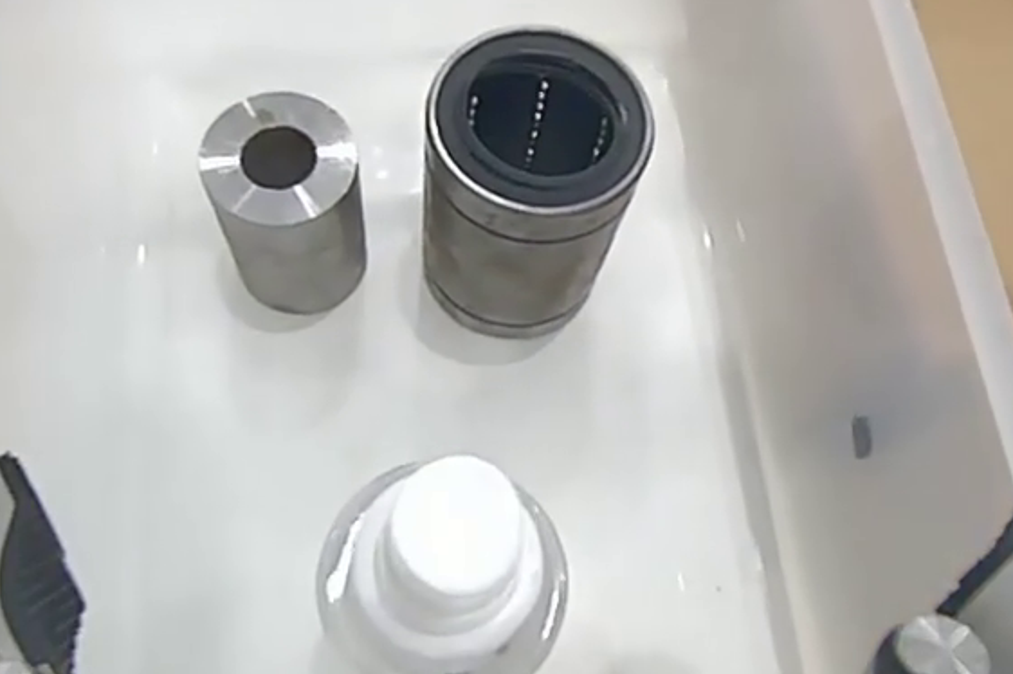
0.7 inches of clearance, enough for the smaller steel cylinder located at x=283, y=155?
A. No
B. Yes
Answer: A. No
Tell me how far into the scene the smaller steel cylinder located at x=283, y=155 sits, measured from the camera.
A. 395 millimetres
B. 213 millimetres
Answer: B. 213 millimetres
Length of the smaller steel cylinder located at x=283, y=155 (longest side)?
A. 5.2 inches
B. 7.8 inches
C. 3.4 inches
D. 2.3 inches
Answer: D. 2.3 inches
